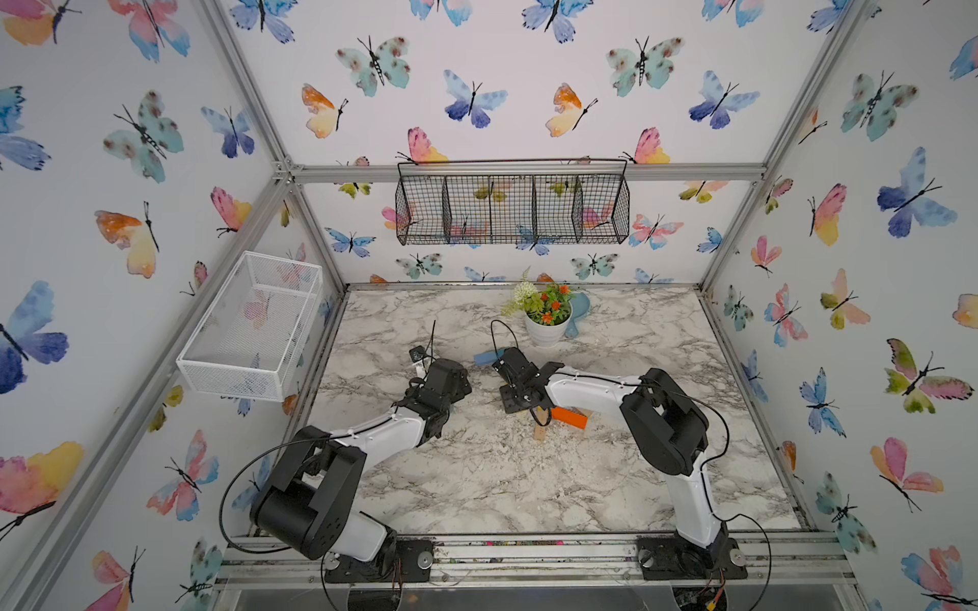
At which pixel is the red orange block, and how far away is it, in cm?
(580, 421), 93.8 cm
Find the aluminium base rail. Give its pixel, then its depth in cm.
(483, 556), 76.7 cm
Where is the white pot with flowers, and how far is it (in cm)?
(548, 309), 99.3 cm
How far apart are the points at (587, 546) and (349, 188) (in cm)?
101.7
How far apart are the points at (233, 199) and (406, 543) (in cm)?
79.6
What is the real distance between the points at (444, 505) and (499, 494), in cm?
12.1
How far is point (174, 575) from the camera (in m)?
0.677
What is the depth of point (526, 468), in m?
0.874
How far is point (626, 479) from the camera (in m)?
0.862
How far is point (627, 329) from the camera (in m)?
1.139
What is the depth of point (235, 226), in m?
0.815
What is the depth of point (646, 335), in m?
1.116
